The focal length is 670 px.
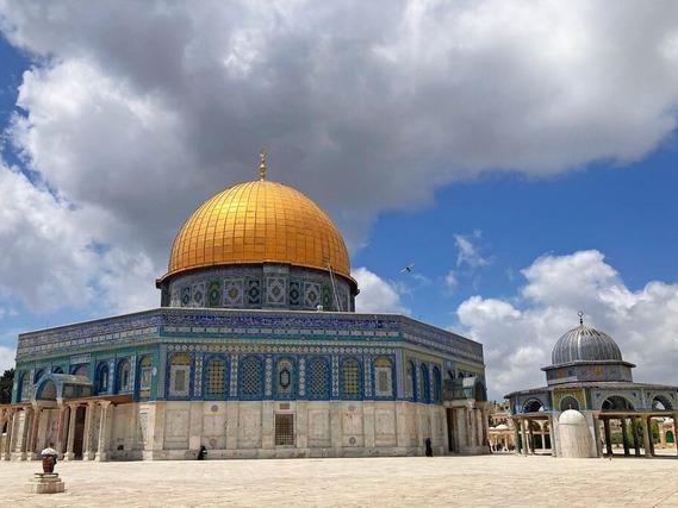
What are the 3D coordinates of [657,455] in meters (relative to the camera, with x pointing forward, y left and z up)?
(31.47, -15.02, -9.52)

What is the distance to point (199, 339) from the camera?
28.4 meters

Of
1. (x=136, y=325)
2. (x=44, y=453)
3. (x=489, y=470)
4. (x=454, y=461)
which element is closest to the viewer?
(x=44, y=453)

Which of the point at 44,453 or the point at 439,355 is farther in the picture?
the point at 439,355

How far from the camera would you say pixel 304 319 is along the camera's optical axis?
2961cm

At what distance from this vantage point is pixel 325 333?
29593 mm

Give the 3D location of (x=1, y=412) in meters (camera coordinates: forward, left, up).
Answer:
(30.94, 15.68, -7.37)

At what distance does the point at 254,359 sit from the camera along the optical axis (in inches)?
1127

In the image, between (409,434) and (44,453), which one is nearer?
(44,453)

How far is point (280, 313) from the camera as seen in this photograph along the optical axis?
29403 mm

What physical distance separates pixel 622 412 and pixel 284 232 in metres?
17.9

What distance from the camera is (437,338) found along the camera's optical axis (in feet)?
111

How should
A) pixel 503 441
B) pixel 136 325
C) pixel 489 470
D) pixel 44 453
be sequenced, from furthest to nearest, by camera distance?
1. pixel 503 441
2. pixel 136 325
3. pixel 489 470
4. pixel 44 453

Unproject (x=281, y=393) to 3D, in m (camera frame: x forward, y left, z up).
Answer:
(28.50, 2.45, -5.97)

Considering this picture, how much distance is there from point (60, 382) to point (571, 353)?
81.2 ft

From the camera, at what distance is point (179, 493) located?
11442 mm

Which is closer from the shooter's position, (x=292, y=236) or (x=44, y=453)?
(x=44, y=453)

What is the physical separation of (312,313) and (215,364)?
15.8 feet

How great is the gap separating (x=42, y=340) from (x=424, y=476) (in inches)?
929

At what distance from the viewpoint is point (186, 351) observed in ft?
92.2

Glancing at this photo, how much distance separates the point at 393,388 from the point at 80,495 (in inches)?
767

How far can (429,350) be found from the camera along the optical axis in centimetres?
3257

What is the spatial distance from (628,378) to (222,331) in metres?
20.9
